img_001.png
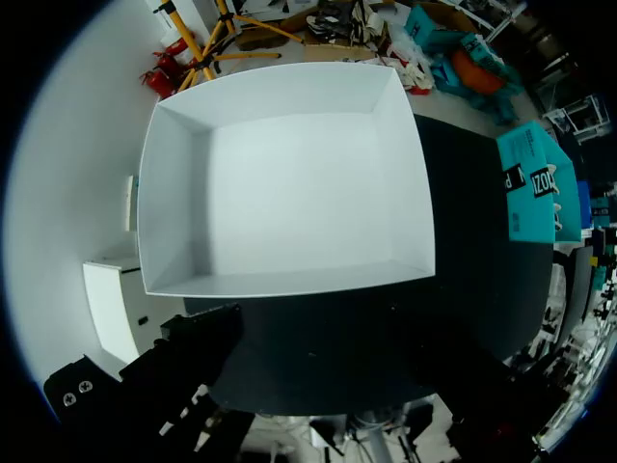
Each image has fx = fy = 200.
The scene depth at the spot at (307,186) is 340 mm.
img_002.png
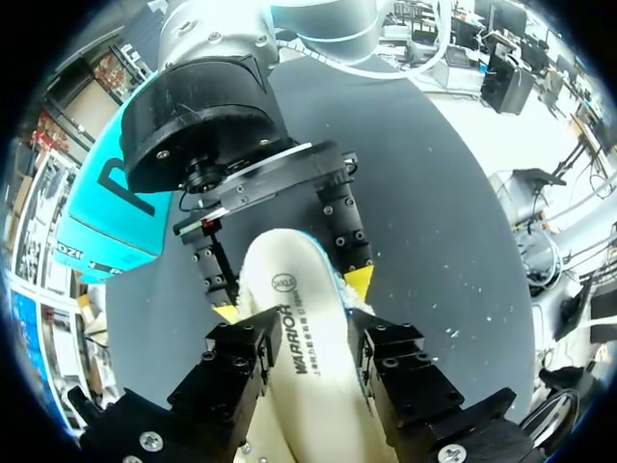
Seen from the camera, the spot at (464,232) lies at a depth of 148 mm.
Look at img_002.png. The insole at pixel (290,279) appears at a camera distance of 121 mm.
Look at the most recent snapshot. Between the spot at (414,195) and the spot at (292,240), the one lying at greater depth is the spot at (414,195).
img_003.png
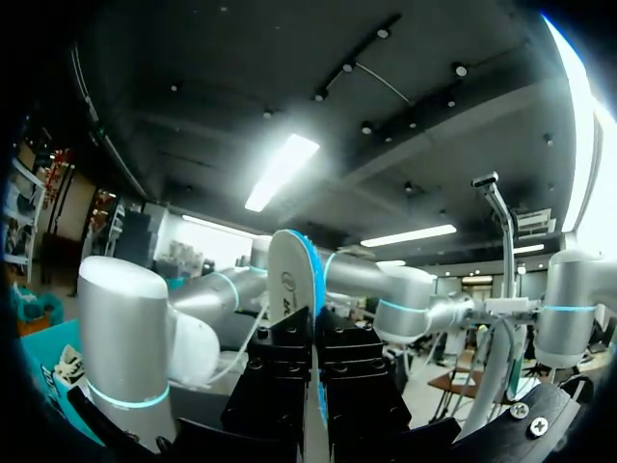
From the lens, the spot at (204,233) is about 4946 mm away.
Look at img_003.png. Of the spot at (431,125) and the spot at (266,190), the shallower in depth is the spot at (431,125).
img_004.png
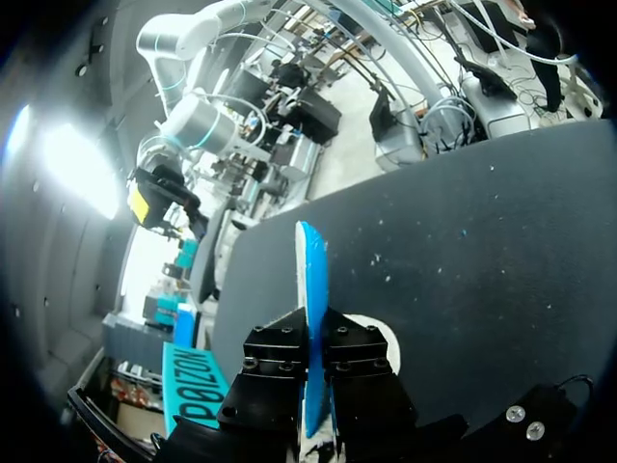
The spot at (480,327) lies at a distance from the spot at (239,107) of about 2524 mm.
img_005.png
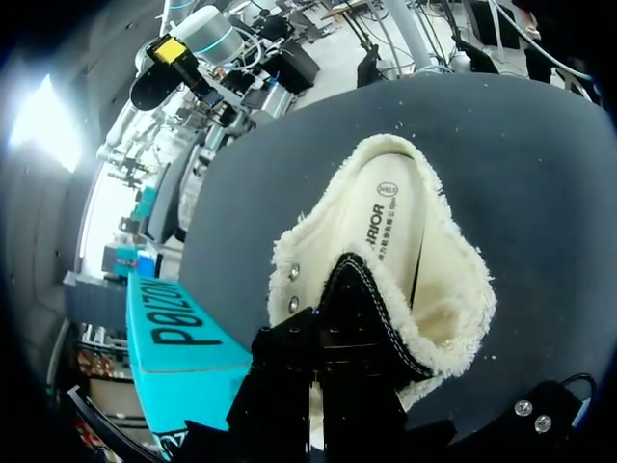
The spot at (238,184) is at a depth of 365 mm.
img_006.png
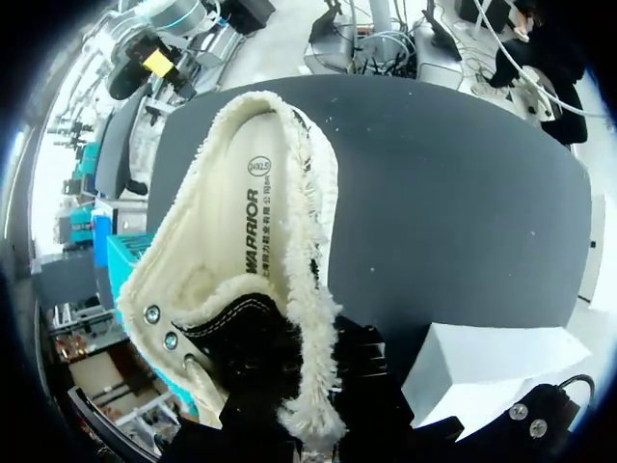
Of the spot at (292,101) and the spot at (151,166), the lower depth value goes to the spot at (292,101).
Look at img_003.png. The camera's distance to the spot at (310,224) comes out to 5148 mm.
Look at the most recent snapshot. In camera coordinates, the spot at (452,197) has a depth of 237 mm.
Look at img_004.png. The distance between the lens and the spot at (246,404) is 50 mm.
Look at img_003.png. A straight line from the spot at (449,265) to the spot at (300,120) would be 5522 mm long.
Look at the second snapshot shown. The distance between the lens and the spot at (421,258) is 151 mm.
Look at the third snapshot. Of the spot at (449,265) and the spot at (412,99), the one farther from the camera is the spot at (449,265).
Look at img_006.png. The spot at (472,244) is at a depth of 231 mm.
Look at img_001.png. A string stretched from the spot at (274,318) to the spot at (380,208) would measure 273 mm.
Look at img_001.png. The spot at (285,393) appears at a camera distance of 348 mm.
